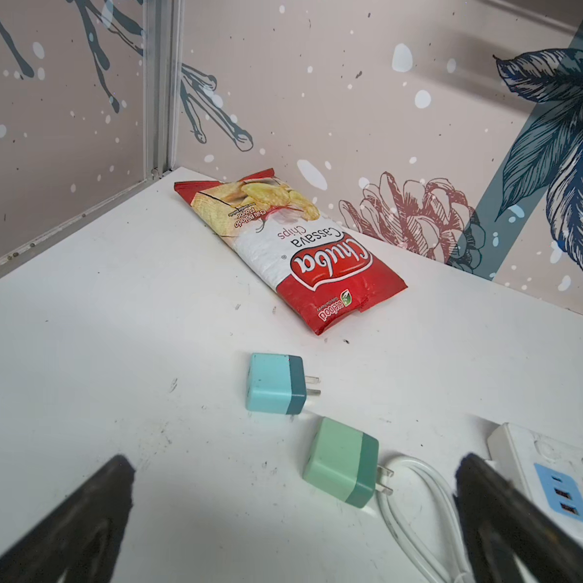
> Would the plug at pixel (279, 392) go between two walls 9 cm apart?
Yes
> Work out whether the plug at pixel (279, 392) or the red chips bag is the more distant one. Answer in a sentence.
Checking the plug at pixel (279, 392) against the red chips bag, the farther from the camera turns out to be the red chips bag.
